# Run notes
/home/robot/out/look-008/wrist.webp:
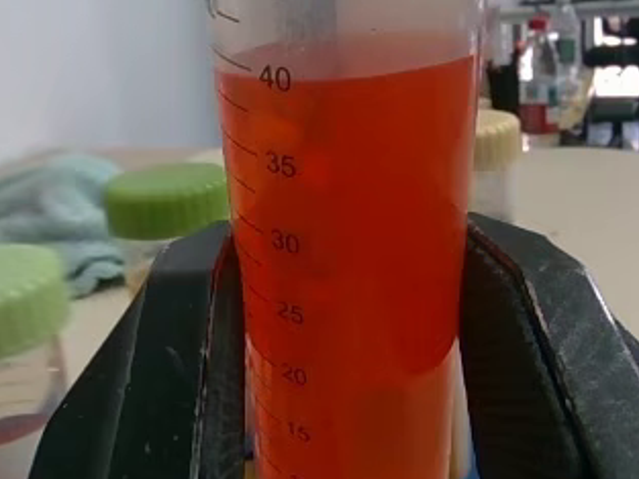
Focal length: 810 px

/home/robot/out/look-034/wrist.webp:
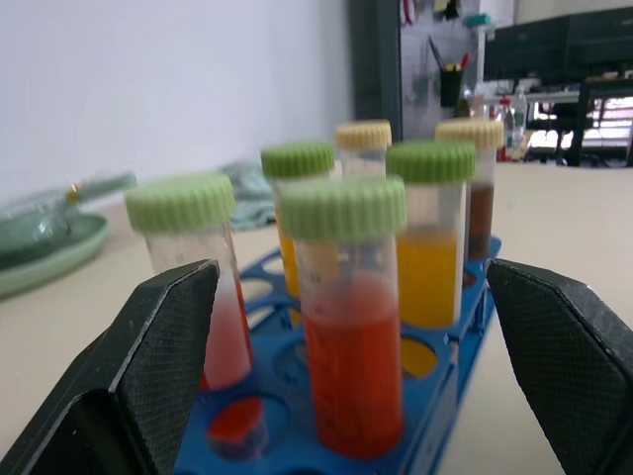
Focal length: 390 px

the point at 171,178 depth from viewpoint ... 136 millimeters
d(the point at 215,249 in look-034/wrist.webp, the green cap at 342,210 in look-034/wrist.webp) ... 52 millimeters
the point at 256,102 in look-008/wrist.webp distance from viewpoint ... 75 millimeters
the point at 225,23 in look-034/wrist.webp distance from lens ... 753 millimeters
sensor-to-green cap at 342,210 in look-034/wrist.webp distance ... 96 millimeters
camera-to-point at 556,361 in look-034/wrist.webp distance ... 72 millimeters
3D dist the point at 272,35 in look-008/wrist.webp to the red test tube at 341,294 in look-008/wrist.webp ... 27 millimeters
